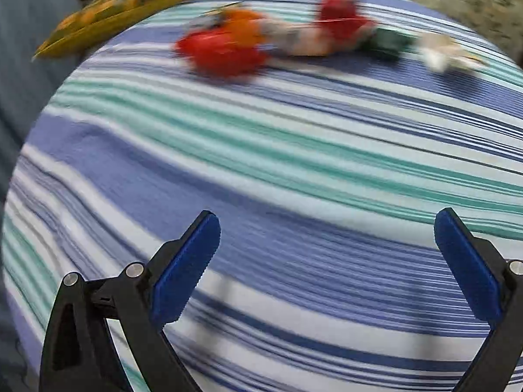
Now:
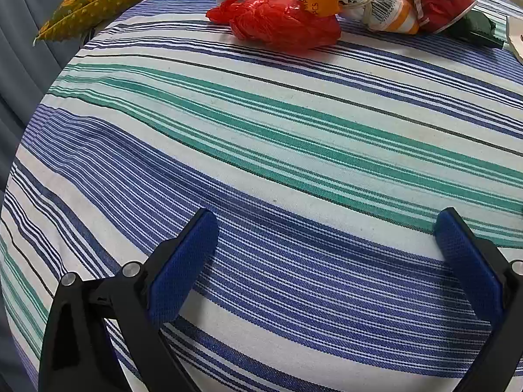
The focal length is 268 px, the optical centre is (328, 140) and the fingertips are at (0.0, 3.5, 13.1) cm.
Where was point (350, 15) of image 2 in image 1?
[270, 45]
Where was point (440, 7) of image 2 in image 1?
[345, 32]
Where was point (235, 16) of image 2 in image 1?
[194, 48]
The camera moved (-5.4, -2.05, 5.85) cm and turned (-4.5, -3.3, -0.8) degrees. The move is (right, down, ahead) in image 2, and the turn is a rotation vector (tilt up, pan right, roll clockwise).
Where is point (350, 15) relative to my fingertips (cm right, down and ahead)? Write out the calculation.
Same point in image 1: (270, 45)
Lens distortion: too large to triangulate
Depth ≈ 17.7 cm
Right of the camera ≈ 1.6 cm
Down from the camera ≈ -9.0 cm
From the fingertips = (right, down, depth) - fingertips = (1.6, -9.0, 17.7) - (0.0, 3.5, 13.1) = (1.6, -12.5, 4.6) cm
Between the fingers? no
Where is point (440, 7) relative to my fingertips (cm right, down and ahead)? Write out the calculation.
Same point in image 1: (345, 32)
Lens distortion: too large to triangulate
Depth ≈ 16.5 cm
Right of the camera ≈ 8.2 cm
Down from the camera ≈ -9.7 cm
From the fingertips = (right, down, depth) - fingertips = (8.2, -9.7, 16.5) - (0.0, 3.5, 13.1) = (8.2, -13.2, 3.4) cm
Between the fingers? no
